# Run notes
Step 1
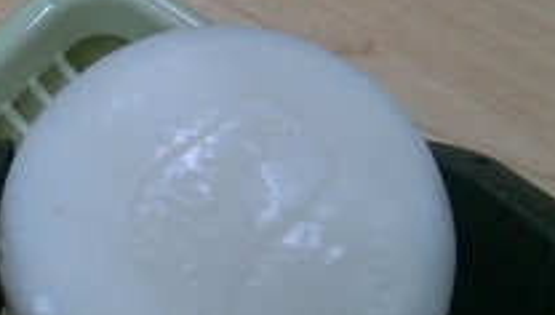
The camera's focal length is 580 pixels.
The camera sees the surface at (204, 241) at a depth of 7.2 centimeters.
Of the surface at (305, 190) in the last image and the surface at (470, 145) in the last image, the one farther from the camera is the surface at (470, 145) in the last image.
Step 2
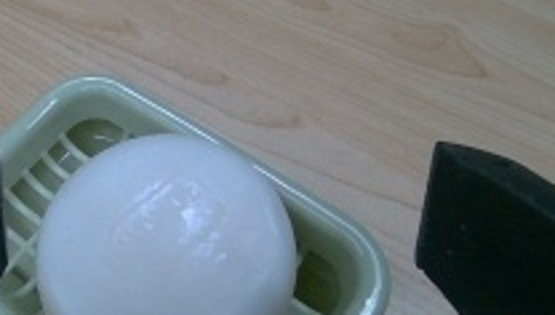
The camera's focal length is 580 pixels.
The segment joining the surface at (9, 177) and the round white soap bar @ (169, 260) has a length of 7.2 centimeters.
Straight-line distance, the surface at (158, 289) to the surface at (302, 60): 13.4 centimeters.
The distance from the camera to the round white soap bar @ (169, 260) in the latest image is 13.4 centimeters.
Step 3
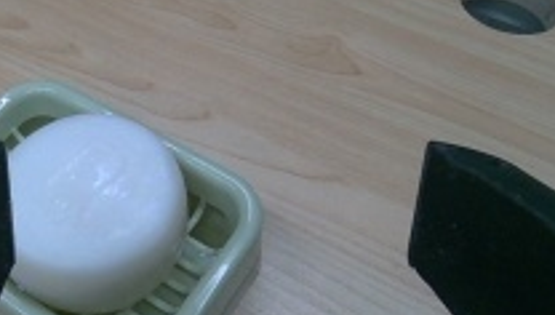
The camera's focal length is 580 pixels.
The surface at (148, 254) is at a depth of 17.4 centimeters.
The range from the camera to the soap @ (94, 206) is 17.4 centimeters.
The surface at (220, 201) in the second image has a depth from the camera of 14.3 centimeters.
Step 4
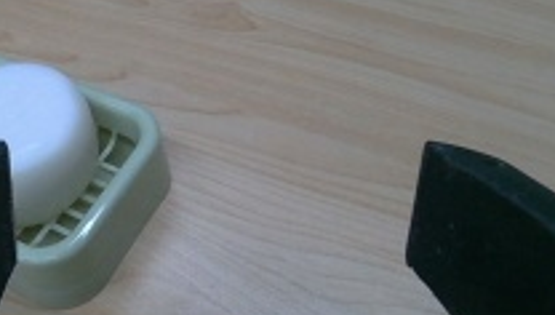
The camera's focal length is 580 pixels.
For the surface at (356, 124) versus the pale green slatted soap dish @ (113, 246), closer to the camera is the pale green slatted soap dish @ (113, 246).
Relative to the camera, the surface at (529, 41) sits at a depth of 32.2 centimeters.
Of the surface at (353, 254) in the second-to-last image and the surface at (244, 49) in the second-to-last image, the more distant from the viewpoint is the surface at (244, 49) in the second-to-last image.
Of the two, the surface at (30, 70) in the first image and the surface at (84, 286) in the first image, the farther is the surface at (30, 70) in the first image.
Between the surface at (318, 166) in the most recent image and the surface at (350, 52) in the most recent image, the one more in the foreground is the surface at (318, 166) in the most recent image.
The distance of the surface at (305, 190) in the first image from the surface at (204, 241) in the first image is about 1.4 centimeters.
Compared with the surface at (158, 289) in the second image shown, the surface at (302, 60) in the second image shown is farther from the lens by 10.9 centimeters.
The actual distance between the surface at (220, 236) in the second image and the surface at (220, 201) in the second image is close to 0.9 centimeters.
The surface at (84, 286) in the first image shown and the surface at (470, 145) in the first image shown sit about 12.0 centimeters from each other.
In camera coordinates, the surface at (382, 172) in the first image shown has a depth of 8.0 centimeters.
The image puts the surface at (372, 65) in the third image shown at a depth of 29.6 centimeters.
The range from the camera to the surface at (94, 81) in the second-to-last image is 27.4 centimeters.
